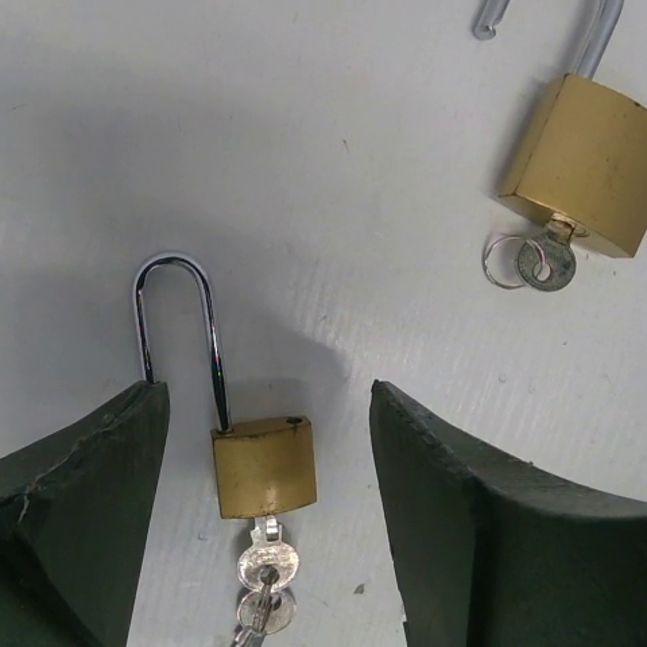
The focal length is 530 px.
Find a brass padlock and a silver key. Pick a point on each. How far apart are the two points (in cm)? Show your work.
Brass padlock: pixel (596, 155), depth ≈ 15.5 cm
Silver key: pixel (270, 551), depth ≈ 17.0 cm
Offset across the image ≈ 15.7 cm
Depth offset = 17.0 - 15.5 = 1.5 cm
Distance = sqrt(offset across the image^2 + depth offset^2) = sqrt(15.7^2 + 1.5^2) = 15.8 cm
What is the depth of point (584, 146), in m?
0.155
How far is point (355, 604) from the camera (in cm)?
17.9
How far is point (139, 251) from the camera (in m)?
0.151
